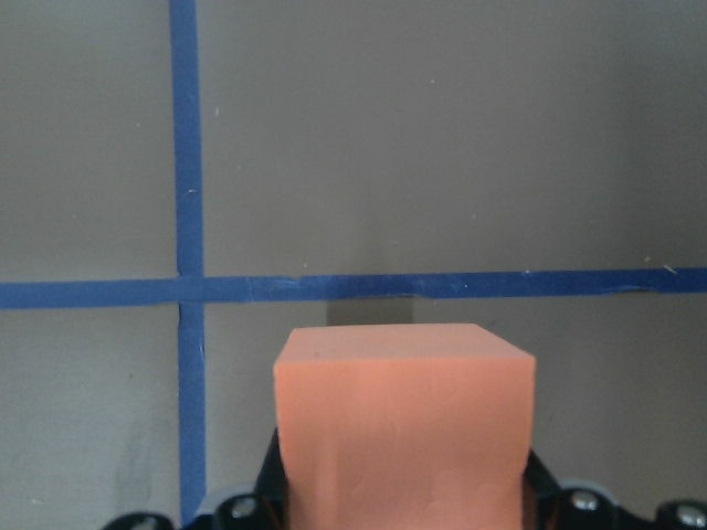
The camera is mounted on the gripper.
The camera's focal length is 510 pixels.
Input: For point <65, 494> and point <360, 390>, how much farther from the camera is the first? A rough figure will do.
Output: 3 inches
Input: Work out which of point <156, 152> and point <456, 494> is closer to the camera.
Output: Point <456, 494>
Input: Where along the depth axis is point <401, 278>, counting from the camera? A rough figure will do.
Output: 8 inches
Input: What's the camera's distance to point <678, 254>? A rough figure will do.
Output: 8 inches
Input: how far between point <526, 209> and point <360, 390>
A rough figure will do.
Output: 4 inches
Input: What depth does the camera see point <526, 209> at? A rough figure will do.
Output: 8 inches
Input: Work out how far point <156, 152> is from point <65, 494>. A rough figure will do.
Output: 5 inches
